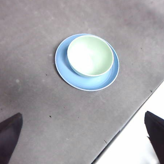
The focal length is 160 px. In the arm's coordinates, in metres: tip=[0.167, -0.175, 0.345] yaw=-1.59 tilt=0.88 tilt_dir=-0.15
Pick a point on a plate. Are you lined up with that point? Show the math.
Plate: pixel (63, 66)
Where the gripper would land, going straight down: (65, 154)
Error right in the picture ≈ -0.019 m
Error up in the picture ≈ 0.242 m
Picture right, in the arm's axes = (cos(yaw), sin(yaw)) = (cos(-1.59), sin(-1.59)) = (-0.019, -1.000)
Picture up, in the arm's axes = (-sin(yaw), cos(yaw)) = (1.000, -0.019)
Move = error right × picture right + error up × picture up = -0.019 × (-0.019, -1.000) + 0.242 × (1.000, -0.019) = (0.242, 0.014) m
Target = tip + move = (0.167, -0.175) + (0.242, 0.014) = (0.409, -0.161) m
Distance to move = √(0.242² + 0.014²) = 0.242 m
Lined up (within 0.02 m)? 0.242 ≥ 0.02, so no
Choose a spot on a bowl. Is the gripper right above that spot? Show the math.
Bowl: pixel (90, 55)
Where the gripper would land, going straight down: (65, 154)
Error right in the picture ≈ 0.065 m
Error up in the picture ≈ 0.288 m
Picture right, in the arm's axes = (cos(yaw), sin(yaw)) = (cos(-1.59), sin(-1.59)) = (-0.019, -1.000)
Picture up, in the arm's axes = (-sin(yaw), cos(yaw)) = (1.000, -0.019)
Move = error right × picture right + error up × picture up = 0.065 × (-0.019, -1.000) + 0.288 × (1.000, -0.019) = (0.287, -0.070) m
Target = tip + move = (0.167, -0.175) + (0.287, -0.070) = (0.454, -0.245) m
Distance to move = √(0.287² + (-0.070)²) = 0.295 m
Lined up (within 0.02 m)? 0.295 ≥ 0.02, so no
